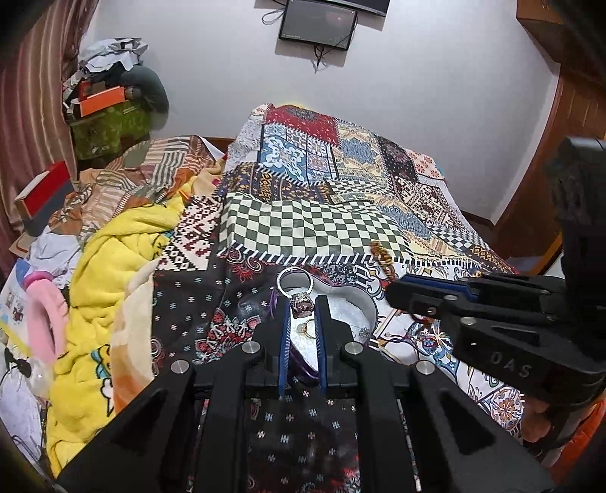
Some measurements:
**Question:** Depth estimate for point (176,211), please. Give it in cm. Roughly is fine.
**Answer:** Looks like 39 centimeters.

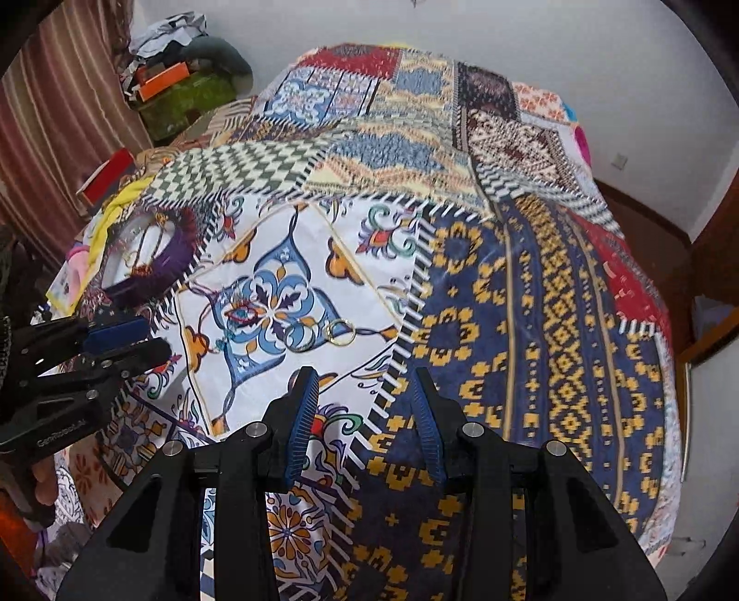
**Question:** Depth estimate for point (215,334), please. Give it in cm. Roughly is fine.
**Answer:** Looks like 19 centimeters.

